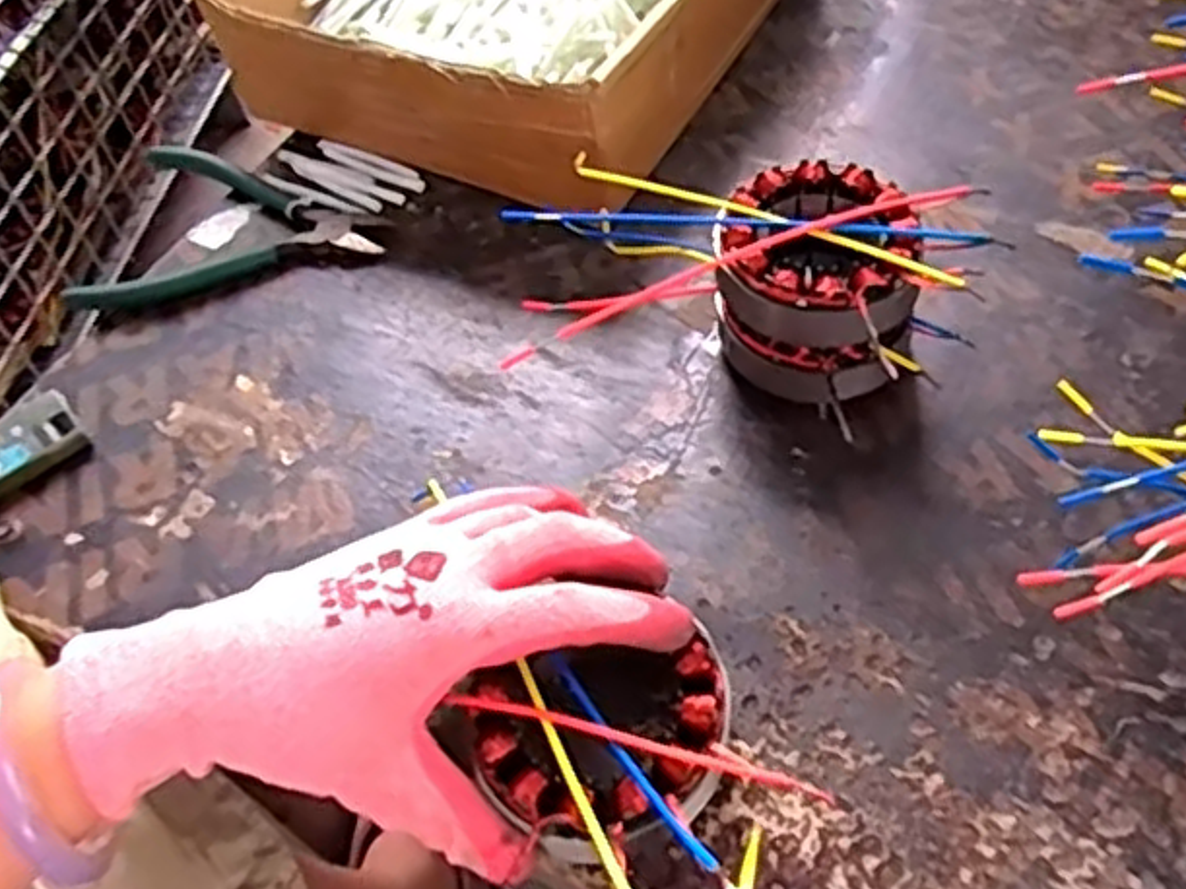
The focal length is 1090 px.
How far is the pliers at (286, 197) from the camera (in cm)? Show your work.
Edge pixels: (68, 289), (397, 209)
Actual size parallel to the image plane ≈ 17.3 cm
Apparent size = √((397 - 68)² + (289 - 209)²) = 339 px
Depth = focal length × actual size / apparent size = 1090 × 17.3 / 339 = 55.6 cm
